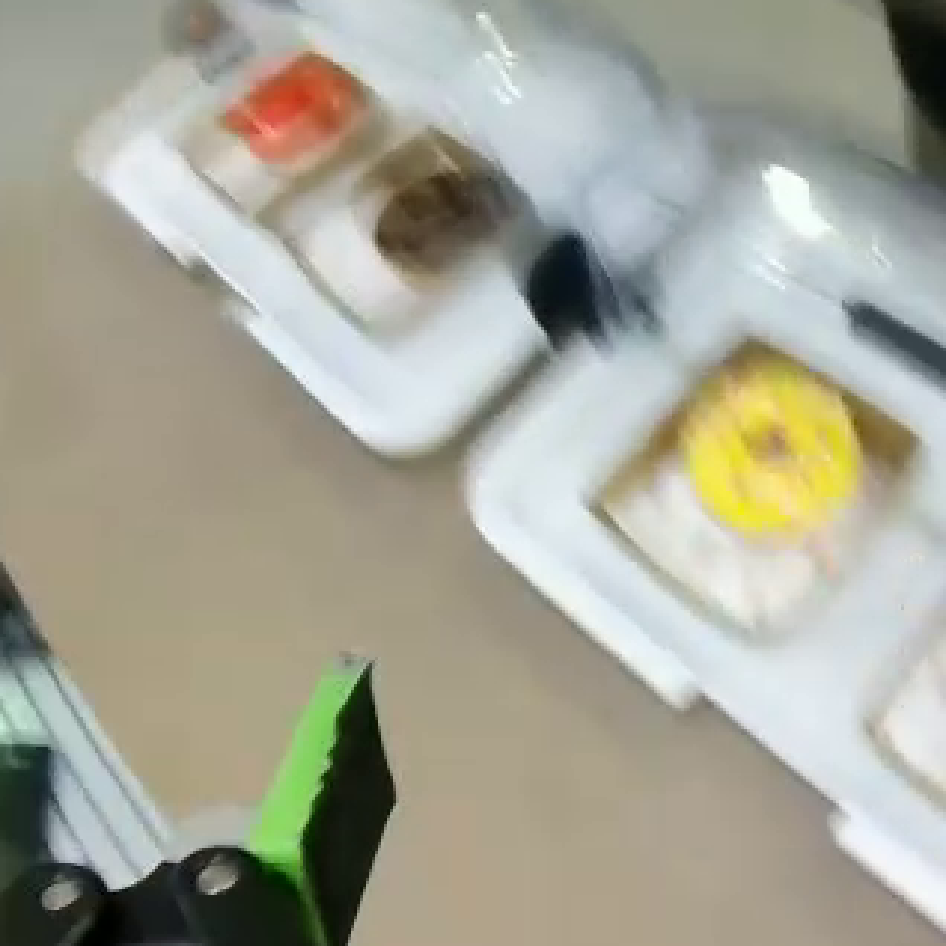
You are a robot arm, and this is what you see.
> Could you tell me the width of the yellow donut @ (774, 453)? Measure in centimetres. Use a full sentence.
The width across the yellow donut @ (774, 453) works out to 9.2 centimetres.
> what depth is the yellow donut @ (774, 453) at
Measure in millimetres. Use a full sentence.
The distance from the camera to the yellow donut @ (774, 453) is 577 millimetres.
